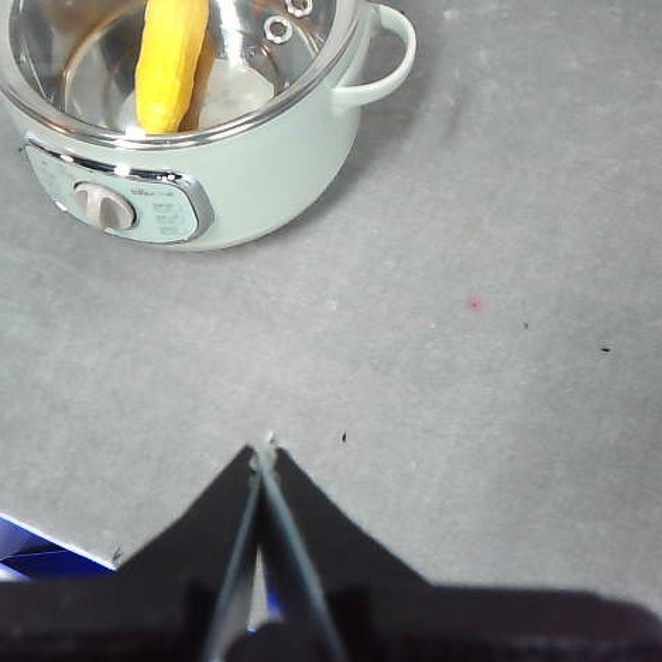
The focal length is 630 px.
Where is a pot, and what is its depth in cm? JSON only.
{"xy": [218, 184], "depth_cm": 37.9}
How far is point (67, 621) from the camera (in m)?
0.05
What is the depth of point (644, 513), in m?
0.39
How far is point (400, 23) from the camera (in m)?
0.39
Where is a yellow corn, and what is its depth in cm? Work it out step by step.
Pixel: (174, 21)
Opposite edges: (139, 60), (194, 69)
Apparent size = √((194 - 139)² + (69 - 60)²) = 56 px
True size ≈ 3.9 cm
Distance from the camera = focal length × true size / apparent size = 630 × 3.9 / 56 = 43.9 cm
